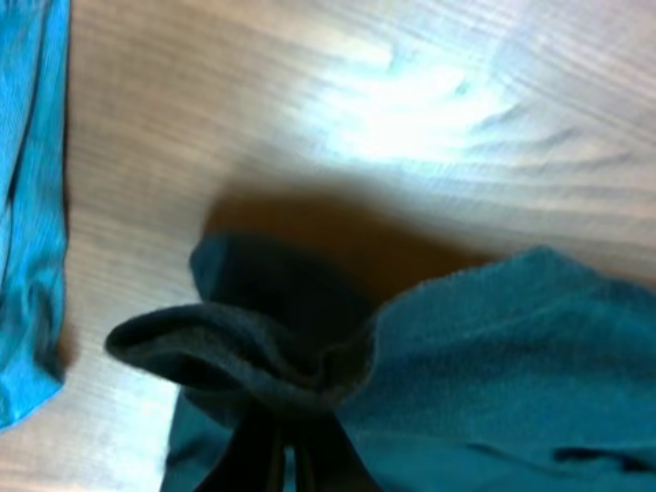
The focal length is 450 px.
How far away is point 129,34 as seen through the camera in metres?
0.19

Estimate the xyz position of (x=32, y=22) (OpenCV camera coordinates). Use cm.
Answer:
(-11.6, -8.7, 16.3)

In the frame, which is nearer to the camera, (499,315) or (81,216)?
(81,216)

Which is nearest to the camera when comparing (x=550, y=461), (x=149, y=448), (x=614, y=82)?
(x=614, y=82)

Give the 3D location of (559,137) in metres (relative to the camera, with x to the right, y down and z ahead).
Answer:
(0.114, -0.054, 0.228)

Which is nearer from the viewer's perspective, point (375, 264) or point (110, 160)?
point (110, 160)

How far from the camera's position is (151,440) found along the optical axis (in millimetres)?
247

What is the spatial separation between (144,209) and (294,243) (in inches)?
3.00

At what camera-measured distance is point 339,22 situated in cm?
20.0

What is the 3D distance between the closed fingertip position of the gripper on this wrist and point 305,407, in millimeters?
18

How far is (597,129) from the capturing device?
0.23 metres

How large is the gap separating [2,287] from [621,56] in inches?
12.33

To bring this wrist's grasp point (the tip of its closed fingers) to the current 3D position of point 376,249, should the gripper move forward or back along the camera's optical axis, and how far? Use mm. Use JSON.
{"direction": "forward", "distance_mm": 137}

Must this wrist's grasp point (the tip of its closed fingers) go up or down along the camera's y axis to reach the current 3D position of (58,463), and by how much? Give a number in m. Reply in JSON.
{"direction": "down", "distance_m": 0.093}

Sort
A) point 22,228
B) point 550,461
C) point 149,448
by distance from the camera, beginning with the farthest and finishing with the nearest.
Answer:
point 550,461 > point 149,448 > point 22,228

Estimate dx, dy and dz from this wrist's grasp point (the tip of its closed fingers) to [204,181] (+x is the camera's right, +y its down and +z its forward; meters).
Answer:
(-0.051, -0.065, 0.116)

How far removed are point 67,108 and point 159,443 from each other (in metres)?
0.19

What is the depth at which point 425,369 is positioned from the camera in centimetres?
23.8

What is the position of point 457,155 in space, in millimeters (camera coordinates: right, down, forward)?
(63, -45, 224)

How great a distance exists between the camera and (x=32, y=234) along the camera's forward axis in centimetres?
19.5

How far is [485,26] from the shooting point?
20.9 centimetres

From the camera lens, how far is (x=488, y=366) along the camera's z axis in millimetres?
243

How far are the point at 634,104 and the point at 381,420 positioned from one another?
0.20m

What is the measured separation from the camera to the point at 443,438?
248 millimetres

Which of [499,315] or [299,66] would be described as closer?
[299,66]

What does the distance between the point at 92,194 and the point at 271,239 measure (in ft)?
0.29

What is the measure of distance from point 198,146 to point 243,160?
0.073ft
